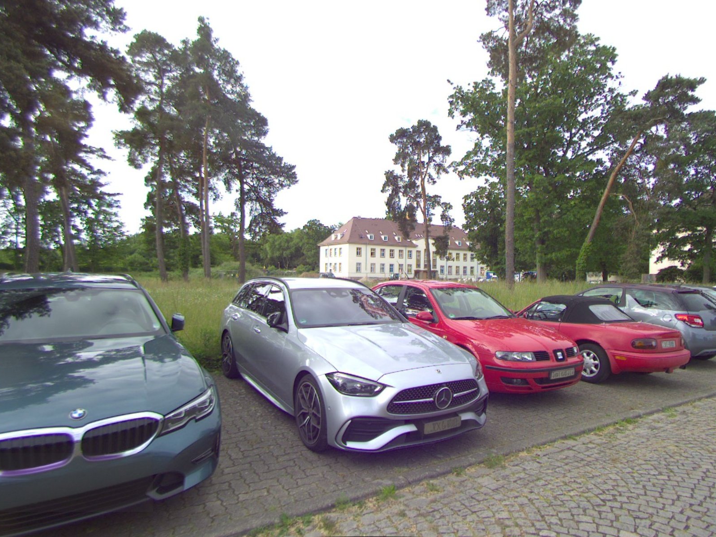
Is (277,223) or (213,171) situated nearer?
(213,171)

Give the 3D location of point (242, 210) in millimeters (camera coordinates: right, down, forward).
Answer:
(-12285, -5906, 47584)

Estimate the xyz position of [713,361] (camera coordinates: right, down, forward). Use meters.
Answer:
(6.87, 1.72, 8.27)

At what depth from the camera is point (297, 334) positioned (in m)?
4.42

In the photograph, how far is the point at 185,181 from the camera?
174 feet

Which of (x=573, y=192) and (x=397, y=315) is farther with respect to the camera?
(x=573, y=192)

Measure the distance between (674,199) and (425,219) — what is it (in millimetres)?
28737

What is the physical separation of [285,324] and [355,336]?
33.1 inches

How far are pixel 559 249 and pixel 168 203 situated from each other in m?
44.3

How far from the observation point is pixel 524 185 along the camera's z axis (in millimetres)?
48766

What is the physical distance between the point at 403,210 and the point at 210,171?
26.2 metres

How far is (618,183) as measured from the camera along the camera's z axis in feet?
140

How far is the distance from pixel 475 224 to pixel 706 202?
33059mm

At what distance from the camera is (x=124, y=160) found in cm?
3635

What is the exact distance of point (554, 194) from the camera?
50.1m

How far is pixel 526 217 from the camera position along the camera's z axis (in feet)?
164

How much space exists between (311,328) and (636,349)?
472 cm

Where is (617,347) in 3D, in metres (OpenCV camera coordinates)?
(3.76, 1.11, 6.25)

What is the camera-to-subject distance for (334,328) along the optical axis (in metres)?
4.58

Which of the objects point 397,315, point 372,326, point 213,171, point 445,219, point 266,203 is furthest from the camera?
point 445,219

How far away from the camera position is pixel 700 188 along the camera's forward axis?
47.7 metres

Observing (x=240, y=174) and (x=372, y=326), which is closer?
(x=372, y=326)

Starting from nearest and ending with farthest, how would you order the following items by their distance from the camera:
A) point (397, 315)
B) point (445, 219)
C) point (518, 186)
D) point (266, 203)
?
point (397, 315) < point (518, 186) < point (266, 203) < point (445, 219)
